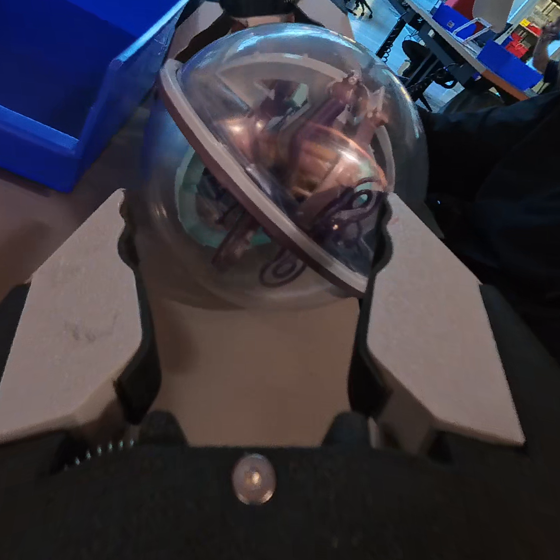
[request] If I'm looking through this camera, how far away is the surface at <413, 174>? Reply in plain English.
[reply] Its depth is about 6.6 inches.
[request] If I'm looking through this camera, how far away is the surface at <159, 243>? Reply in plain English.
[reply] Its depth is about 9.4 inches.
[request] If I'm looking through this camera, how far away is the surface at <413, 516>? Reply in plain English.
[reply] Its depth is about 2.1 inches.
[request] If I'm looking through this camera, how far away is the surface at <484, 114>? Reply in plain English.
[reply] Its depth is about 17.4 inches.
